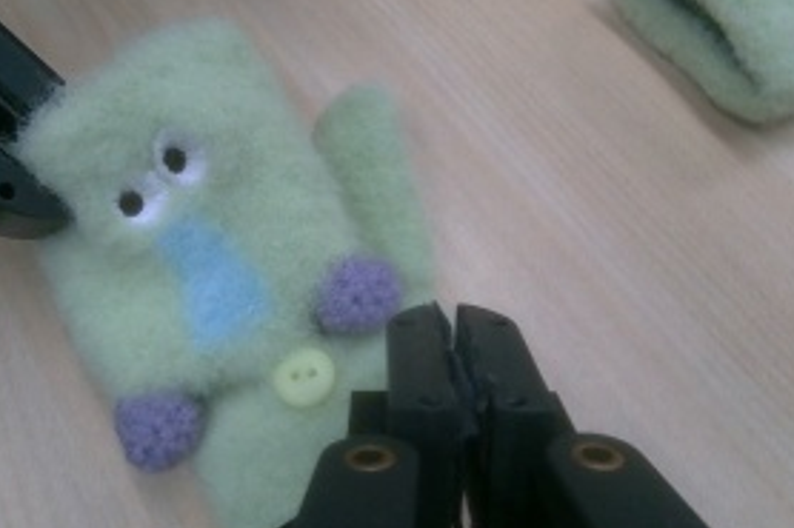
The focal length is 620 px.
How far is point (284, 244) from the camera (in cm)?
11.5
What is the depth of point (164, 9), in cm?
17.6
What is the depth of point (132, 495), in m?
0.125
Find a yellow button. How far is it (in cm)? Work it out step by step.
Location: (304, 375)
Edge pixels: (283, 400), (327, 355)
Span in pixels = sqrt((327 - 283)**2 + (400 - 355)**2) = 63 px
Real span ~ 1.1 cm
Depth = focal length * real span / span in pixels = 620 * 1.1 / 63 = 10.8 cm
